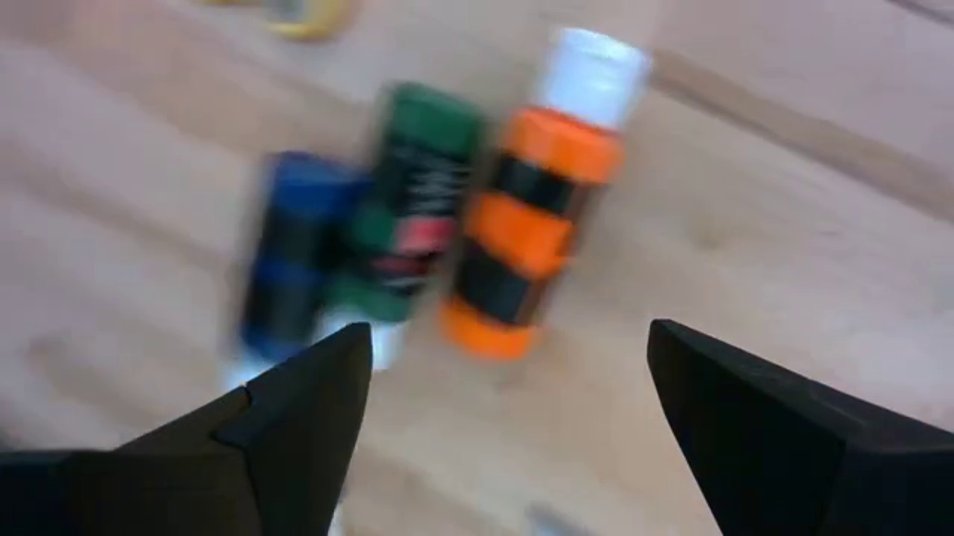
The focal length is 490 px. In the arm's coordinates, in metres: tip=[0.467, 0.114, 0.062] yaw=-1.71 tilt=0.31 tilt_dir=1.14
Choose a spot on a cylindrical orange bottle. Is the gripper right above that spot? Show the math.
Cylindrical orange bottle: pixel (532, 197)
Spot straight below the gripper: (551, 286)
Gap right in the image ~ -0.006 m
Gap up in the image ~ 0.027 m
Image right, in the arm's axes = (cos(yaw), sin(yaw)) = (cos(-1.71), sin(-1.71)) = (-0.139, -0.990)
Image up, in the arm's axes = (-sin(yaw), cos(yaw)) = (0.990, -0.139)
Move = gap right * image right + gap up * image up = -0.006 * (-0.139, -0.990) + 0.027 * (0.990, -0.139) = (0.028, 0.002) m
Target = tip + move = (0.467, 0.114) + (0.028, 0.002) = (0.495, 0.116) m
Distance to move = sqrt(0.028**2 + 0.002**2) = 0.028 m
Lined up (within 0.02 m)? 0.028 >= 0.02, so no
